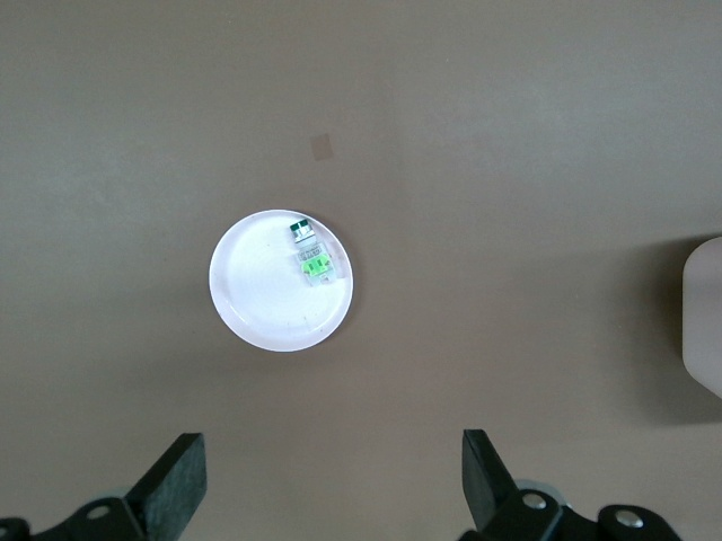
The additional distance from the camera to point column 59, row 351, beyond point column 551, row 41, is 0.093 meters.
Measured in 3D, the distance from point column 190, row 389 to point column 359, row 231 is 0.324 meters.
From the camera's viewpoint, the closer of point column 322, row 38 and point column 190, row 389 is point column 322, row 38.
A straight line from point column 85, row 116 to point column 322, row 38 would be 0.317 meters long.
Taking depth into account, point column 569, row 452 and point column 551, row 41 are 0.534 meters apart.
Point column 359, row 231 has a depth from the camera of 0.560 meters.
